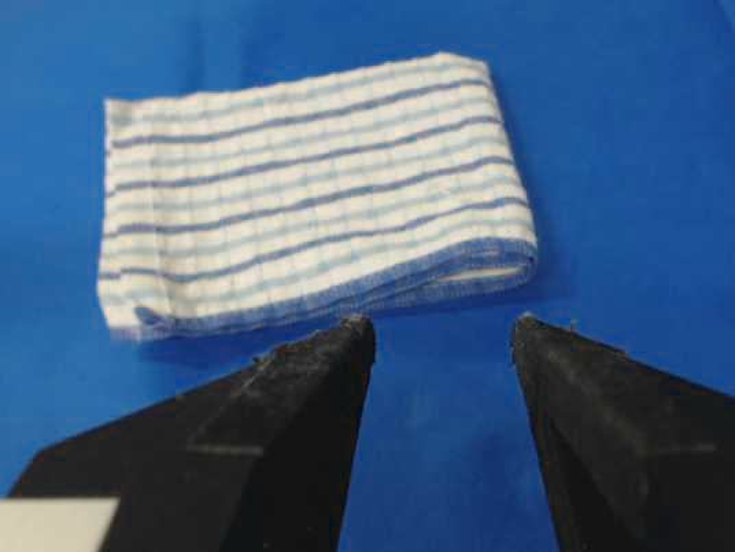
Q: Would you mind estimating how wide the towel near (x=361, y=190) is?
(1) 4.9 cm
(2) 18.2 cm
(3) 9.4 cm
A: (2) 18.2 cm
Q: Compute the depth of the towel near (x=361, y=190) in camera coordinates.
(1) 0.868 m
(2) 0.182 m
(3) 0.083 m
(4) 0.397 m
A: (4) 0.397 m
